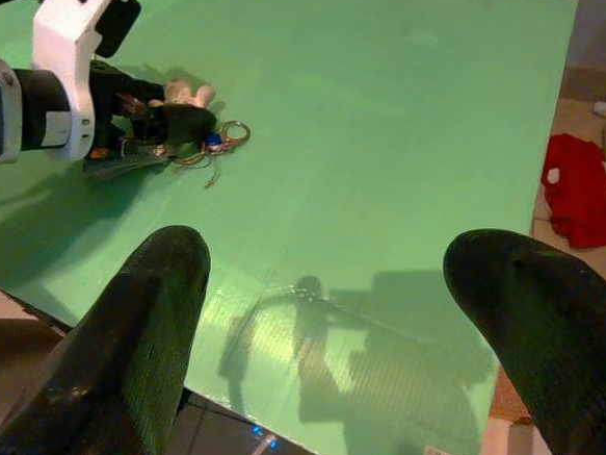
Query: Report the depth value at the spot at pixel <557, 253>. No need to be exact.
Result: around 8 cm
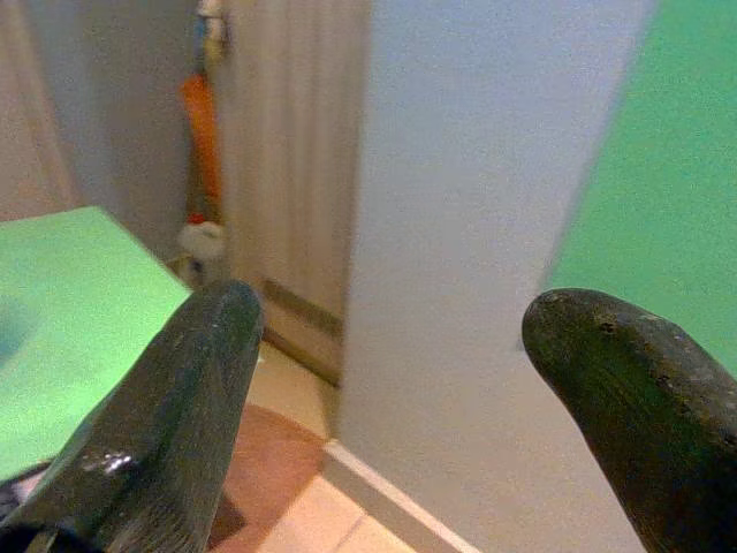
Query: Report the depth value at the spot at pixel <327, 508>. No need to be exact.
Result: around 87 cm
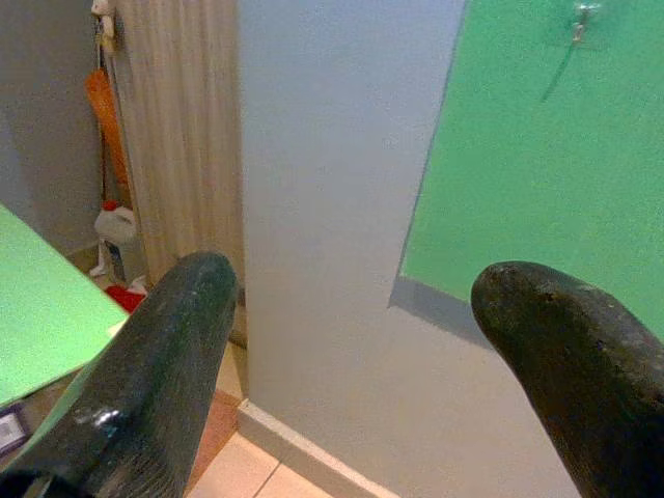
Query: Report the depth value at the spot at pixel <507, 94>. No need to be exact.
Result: around 39 cm
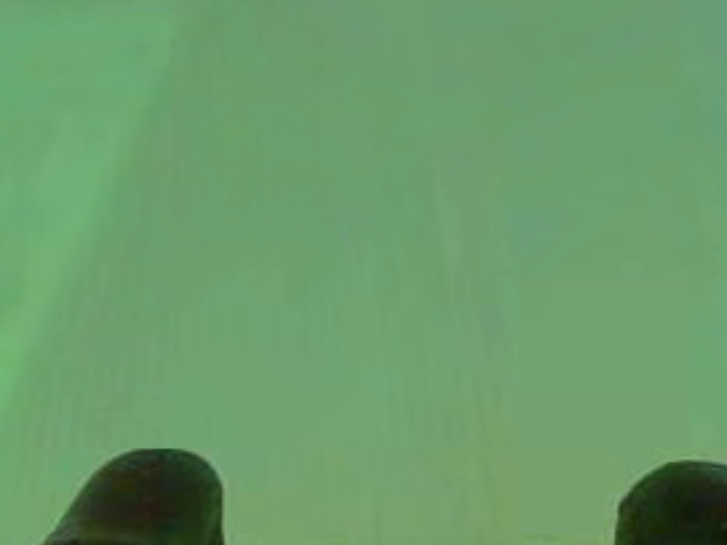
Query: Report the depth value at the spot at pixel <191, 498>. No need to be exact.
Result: around 9 cm
